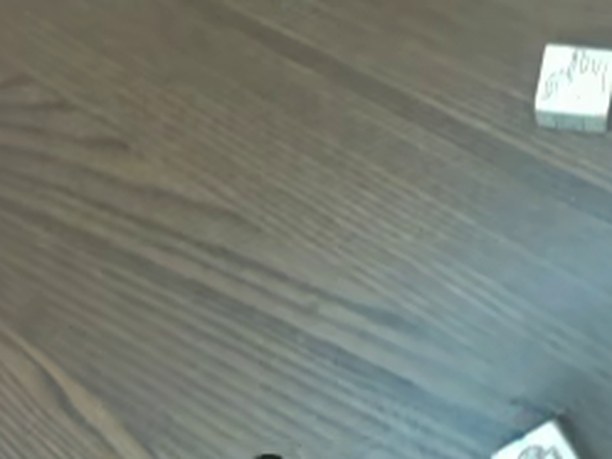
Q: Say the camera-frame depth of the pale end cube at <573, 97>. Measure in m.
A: 0.337 metres.
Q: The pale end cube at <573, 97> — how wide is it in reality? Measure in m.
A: 0.030 metres, roughly.
